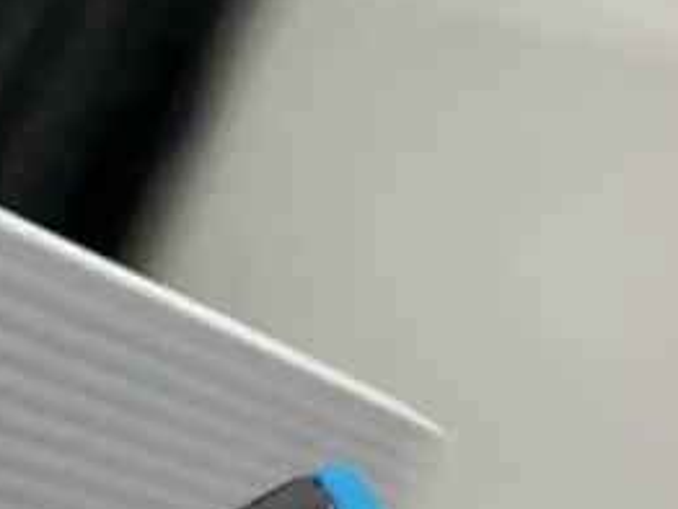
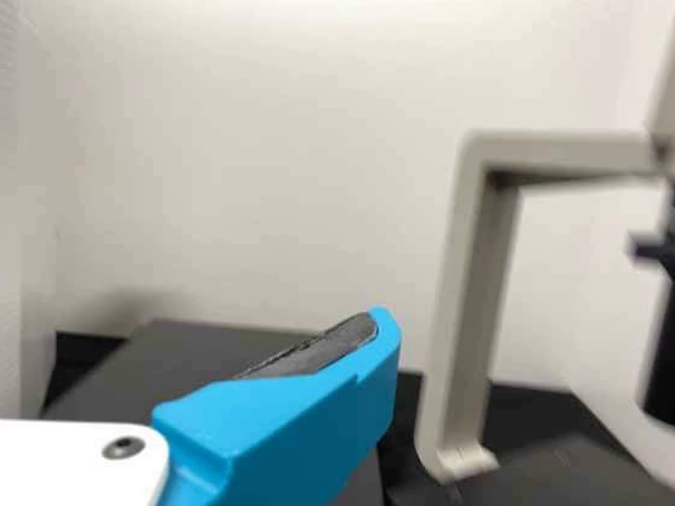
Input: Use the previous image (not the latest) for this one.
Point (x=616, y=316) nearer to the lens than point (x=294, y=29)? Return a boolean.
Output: True
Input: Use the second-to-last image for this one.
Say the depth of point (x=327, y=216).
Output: Maybe 97.6 cm.
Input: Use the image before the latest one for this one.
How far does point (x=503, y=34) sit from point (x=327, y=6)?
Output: It comes to 16.2 cm.
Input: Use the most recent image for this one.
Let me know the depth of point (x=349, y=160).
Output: Close to 81.6 cm.
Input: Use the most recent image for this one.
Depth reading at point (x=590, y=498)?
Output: Around 34.9 cm.
